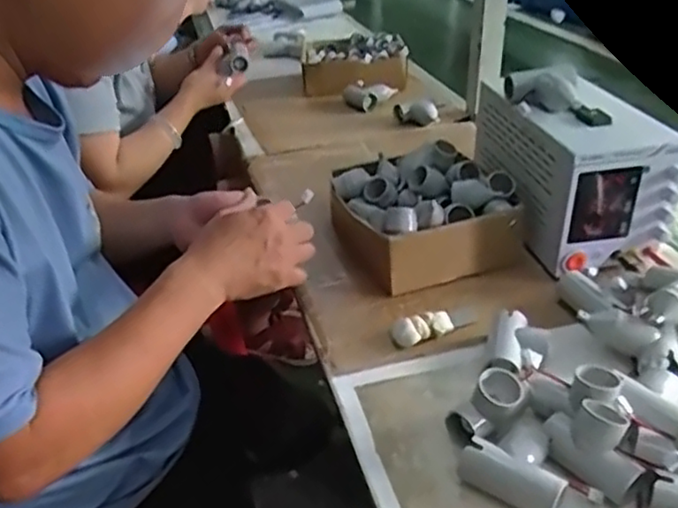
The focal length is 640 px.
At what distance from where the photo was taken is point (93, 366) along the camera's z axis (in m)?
0.535

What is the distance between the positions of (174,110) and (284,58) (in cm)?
58.2

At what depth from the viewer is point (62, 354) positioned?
55.5 cm

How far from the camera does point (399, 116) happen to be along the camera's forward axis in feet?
3.839

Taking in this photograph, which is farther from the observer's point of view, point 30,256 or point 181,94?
point 181,94

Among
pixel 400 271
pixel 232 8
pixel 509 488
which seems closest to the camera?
pixel 509 488

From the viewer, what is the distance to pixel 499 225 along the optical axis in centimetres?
72.0

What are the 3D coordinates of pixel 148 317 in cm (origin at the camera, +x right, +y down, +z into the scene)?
(-17.4, 5.8, 58.0)

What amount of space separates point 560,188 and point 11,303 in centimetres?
52.8

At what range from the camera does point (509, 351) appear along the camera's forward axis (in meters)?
0.591

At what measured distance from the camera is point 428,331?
25.42 inches

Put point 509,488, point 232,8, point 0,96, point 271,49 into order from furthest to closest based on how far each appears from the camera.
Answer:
point 232,8 > point 271,49 > point 0,96 > point 509,488

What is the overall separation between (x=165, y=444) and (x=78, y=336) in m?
0.194

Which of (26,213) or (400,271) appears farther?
(400,271)

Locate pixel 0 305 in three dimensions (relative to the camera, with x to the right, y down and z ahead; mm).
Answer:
(-258, 39, 483)

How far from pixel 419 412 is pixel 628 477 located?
6.75 inches

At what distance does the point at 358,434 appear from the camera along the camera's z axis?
0.542 metres

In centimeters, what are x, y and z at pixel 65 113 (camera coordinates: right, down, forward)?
(-31.5, -16.2, 74.2)

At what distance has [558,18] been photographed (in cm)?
182.0

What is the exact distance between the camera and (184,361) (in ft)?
2.654

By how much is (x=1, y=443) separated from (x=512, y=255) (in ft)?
1.777

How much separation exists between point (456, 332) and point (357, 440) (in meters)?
0.173
